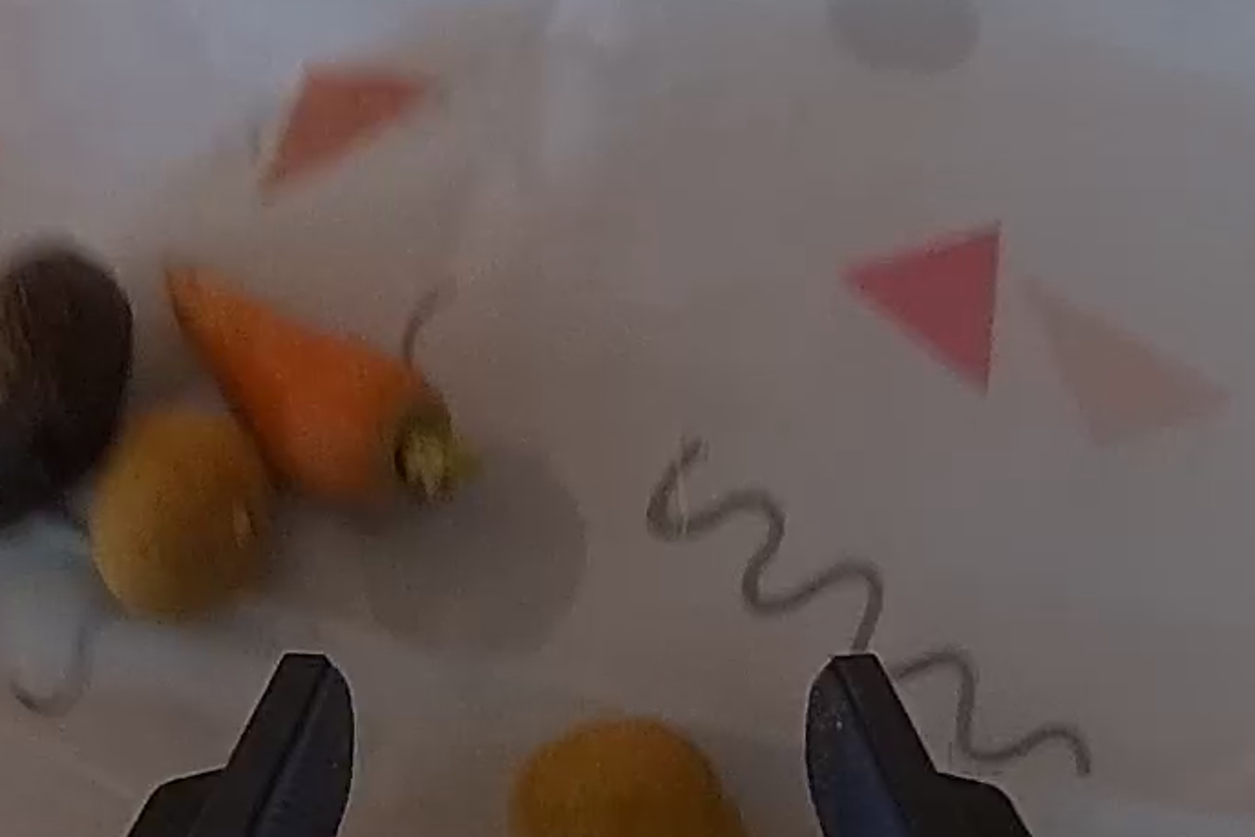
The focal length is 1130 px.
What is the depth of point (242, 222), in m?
0.178
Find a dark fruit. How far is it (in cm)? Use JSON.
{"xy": [17, 362], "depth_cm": 13.0}
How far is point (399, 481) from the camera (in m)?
0.142
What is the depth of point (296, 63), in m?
0.192
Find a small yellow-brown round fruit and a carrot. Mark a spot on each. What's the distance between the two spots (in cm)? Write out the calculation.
Small yellow-brown round fruit: at (625, 832), depth ≈ 11.1 cm
Carrot: at (351, 428), depth ≈ 13.9 cm
Difference across the image ≈ 5.3 cm
Depth difference = 13.9 − 11.1 = 2.8 cm
Distance = √(difference across the image² + depth difference²) = √(5.3² + 2.8²) = 6.0 cm
